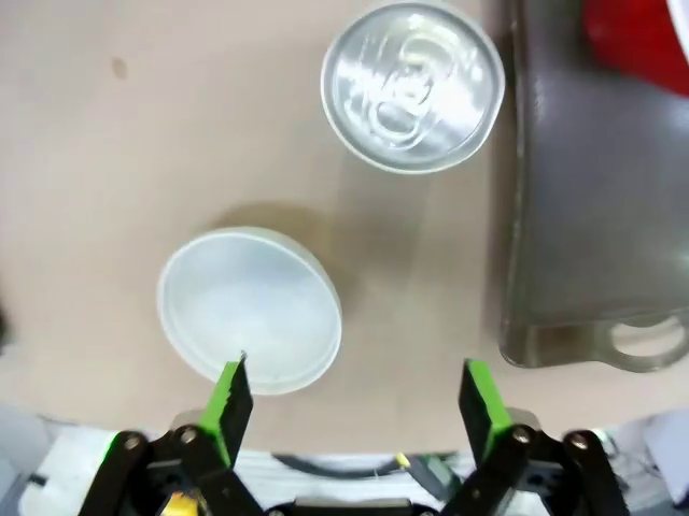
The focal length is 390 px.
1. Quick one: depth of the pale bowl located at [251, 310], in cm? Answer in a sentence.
Looking through the camera, the pale bowl located at [251, 310] is about 27 centimetres away.
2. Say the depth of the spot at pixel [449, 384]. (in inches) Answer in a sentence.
In this image, the depth of the spot at pixel [449, 384] is roughly 11 inches.
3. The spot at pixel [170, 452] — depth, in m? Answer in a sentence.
The spot at pixel [170, 452] lies at roughly 0.09 metres from the camera.
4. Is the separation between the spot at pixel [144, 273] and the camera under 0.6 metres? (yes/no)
yes
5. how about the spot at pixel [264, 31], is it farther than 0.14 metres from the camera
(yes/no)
yes
